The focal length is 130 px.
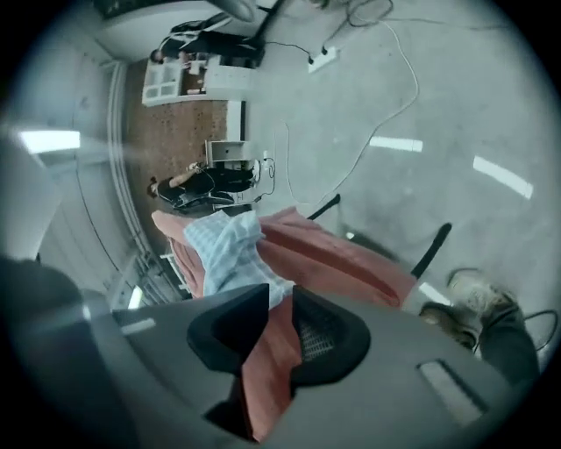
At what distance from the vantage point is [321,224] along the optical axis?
2.668 feet

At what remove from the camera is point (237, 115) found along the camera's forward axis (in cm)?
210.0

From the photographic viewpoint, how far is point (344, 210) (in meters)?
0.64

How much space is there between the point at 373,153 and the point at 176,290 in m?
4.92

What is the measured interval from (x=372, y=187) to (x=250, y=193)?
222.2cm

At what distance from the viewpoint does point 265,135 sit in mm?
1401

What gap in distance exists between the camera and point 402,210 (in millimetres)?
385

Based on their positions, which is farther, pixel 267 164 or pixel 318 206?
pixel 267 164

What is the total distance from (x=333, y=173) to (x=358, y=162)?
0.16 meters

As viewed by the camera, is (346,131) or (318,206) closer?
(346,131)

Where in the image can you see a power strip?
(322,58)

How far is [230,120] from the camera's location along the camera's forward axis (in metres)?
2.10

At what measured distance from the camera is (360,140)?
474 millimetres

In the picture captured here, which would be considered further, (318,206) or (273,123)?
(273,123)

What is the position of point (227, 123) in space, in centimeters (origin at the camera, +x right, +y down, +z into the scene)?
(-107.6, -188.8, 210.8)

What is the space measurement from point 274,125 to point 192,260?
52.26 inches

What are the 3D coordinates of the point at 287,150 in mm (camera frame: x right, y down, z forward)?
(33, -589, 1030)

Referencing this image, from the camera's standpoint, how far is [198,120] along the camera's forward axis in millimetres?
1866
